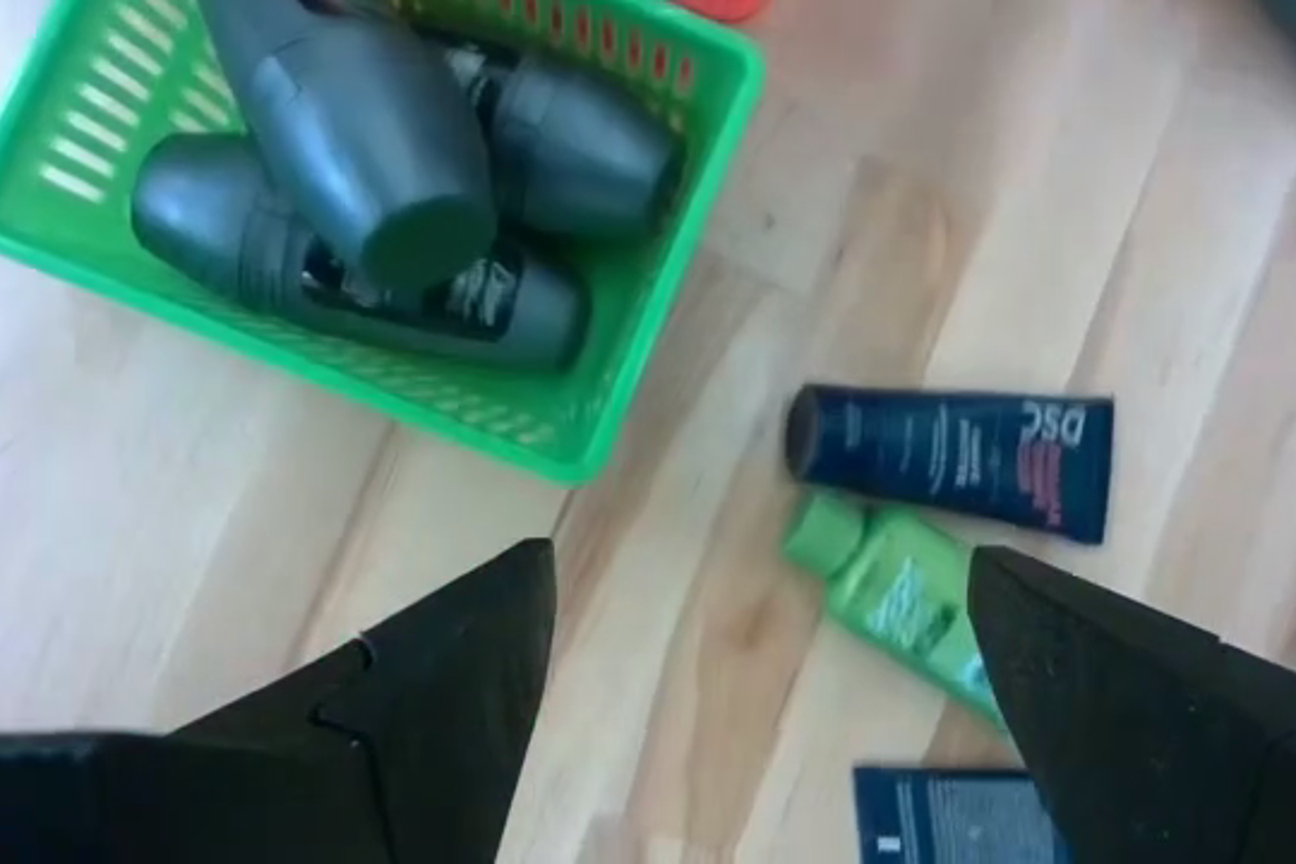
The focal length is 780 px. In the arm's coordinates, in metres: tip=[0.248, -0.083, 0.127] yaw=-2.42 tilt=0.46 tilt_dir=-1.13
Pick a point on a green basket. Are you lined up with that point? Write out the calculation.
Green basket: pixel (121, 85)
Spot straight below the gripper: (674, 539)
Offset right in the picture ~ -0.140 m
Offset up in the picture ~ 0.112 m
Picture right, in the arm's axes = (cos(yaw), sin(yaw)) = (cos(-2.42), sin(-2.42)) = (-0.751, -0.661)
Picture up, in the arm's axes = (-sin(yaw), cos(yaw)) = (0.661, -0.751)
Move = offset right * picture right + offset up * picture up = -0.140 * (-0.751, -0.661) + 0.112 * (0.661, -0.751) = (0.179, 0.008) m
New position = tip + move = (0.248, -0.083) + (0.179, 0.008) = (0.427, -0.075) m
Length of the move = sqrt(0.179**2 + 0.008**2) = 0.179 m
Lined up (within 0.02 m)? 0.179 >= 0.02, so no
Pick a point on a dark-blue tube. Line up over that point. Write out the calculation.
Dark-blue tube: pixel (985, 454)
Spot straight below the gripper: (674, 539)
Offset right in the picture ~ 0.087 m
Offset up in the picture ~ 0.025 m
Picture right, in the arm's axes = (cos(yaw), sin(yaw)) = (cos(-2.42), sin(-2.42)) = (-0.751, -0.661)
Picture up, in the arm's axes = (-sin(yaw), cos(yaw)) = (0.661, -0.751)
Move = offset right * picture right + offset up * picture up = 0.087 * (-0.751, -0.661) + 0.025 * (0.661, -0.751) = (-0.049, -0.076) m
New position = tip + move = (0.248, -0.083) + (-0.049, -0.076) = (0.199, -0.159) m
Length of the move = sqrt((-0.049)**2 + (-0.076)**2) = 0.090 m
Lined up to begin with (within 0.02 m)? 0.090 >= 0.02, so no
